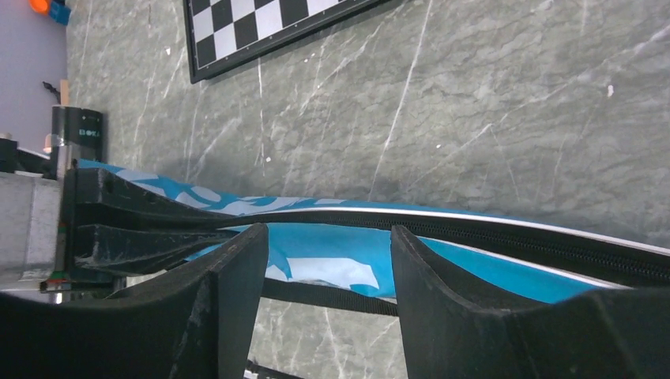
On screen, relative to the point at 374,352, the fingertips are higher.
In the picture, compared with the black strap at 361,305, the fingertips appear higher.
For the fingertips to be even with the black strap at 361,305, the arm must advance 45 millimetres.
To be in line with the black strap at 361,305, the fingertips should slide 25 millimetres to the right.
